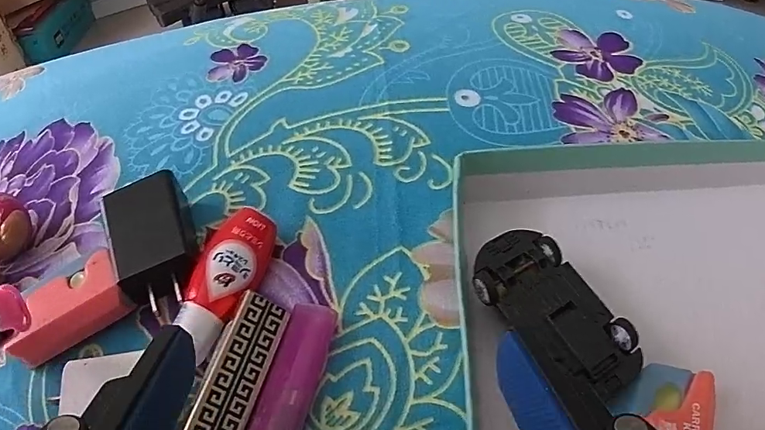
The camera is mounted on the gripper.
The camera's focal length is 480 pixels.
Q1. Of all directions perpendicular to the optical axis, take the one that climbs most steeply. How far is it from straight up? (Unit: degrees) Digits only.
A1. 52

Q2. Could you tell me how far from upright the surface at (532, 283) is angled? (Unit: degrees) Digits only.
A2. 83

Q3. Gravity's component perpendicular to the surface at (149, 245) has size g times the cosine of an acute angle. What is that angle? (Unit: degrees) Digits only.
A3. 8

